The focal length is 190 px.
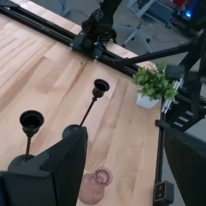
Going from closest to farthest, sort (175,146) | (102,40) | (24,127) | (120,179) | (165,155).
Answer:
1. (175,146)
2. (24,127)
3. (120,179)
4. (165,155)
5. (102,40)

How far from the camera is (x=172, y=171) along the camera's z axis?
0.305 feet

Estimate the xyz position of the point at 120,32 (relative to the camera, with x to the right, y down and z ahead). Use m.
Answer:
(0.267, -1.062, 2.807)

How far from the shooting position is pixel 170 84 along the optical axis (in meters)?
0.601

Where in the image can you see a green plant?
(154, 86)

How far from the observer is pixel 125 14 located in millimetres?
3340

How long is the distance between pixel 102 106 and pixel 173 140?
51.9 centimetres

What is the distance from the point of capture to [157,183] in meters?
0.492

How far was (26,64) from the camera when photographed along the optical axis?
0.612 m

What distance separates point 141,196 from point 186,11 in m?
4.463

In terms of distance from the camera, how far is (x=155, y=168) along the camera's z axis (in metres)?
0.530

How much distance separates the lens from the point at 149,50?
2838mm

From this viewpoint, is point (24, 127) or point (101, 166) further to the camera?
point (101, 166)

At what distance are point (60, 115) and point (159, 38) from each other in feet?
10.725

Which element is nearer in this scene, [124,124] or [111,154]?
[111,154]

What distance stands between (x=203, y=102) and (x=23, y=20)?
828mm

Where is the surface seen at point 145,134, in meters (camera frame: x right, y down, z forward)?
(0.139, 0.104, 0.598)

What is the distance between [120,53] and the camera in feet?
2.772
